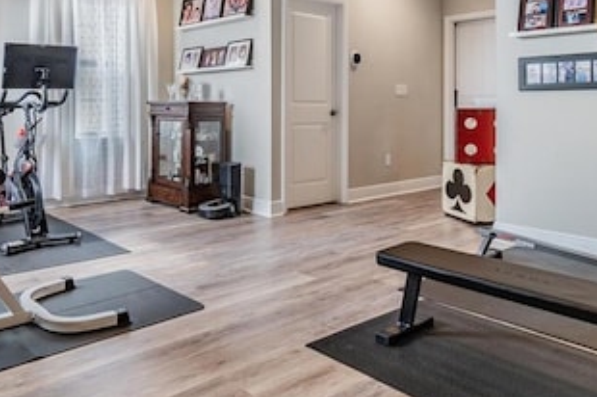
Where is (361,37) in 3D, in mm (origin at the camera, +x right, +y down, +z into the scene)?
(625, -1667, 5753)

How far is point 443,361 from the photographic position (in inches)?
95.7

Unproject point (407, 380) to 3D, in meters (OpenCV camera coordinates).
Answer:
(0.38, 0.65, 2.25)

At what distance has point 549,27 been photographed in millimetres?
3904

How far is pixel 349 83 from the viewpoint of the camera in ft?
18.7

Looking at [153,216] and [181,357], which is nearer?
[181,357]

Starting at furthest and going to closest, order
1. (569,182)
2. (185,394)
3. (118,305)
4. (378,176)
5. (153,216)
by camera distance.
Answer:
(378,176)
(153,216)
(569,182)
(118,305)
(185,394)

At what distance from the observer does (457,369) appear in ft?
7.79

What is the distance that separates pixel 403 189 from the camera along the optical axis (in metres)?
6.47

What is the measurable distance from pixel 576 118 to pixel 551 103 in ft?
0.62

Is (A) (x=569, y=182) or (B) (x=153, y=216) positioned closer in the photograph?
(A) (x=569, y=182)

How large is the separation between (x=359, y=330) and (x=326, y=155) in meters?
3.16

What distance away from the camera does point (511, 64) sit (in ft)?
13.9

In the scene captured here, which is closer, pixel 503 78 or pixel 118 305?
pixel 118 305

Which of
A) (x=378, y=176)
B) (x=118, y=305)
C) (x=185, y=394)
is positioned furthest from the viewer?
(x=378, y=176)

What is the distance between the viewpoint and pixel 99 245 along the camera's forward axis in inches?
154

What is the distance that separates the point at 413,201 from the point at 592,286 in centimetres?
372

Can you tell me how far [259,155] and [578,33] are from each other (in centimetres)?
265

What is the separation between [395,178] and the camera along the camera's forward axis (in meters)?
6.40

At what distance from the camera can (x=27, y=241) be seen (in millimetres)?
3720

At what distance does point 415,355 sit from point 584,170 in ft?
7.39

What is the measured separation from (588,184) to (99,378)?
3328 mm

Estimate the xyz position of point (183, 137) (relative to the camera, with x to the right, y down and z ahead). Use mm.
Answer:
(-1077, -571, 5107)
